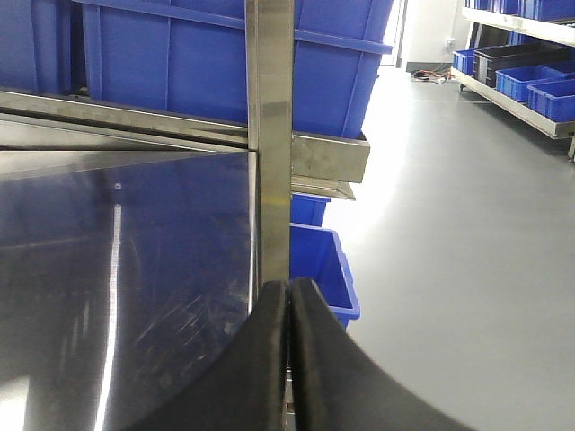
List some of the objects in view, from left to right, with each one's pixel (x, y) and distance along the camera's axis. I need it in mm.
blue plastic bin: [35, 34]; 672 mm
blue plastic bin: [186, 57]; 692 mm
metal shelving rack: [287, 161]; 668 mm
blue plastic bin: [316, 253]; 1308 mm

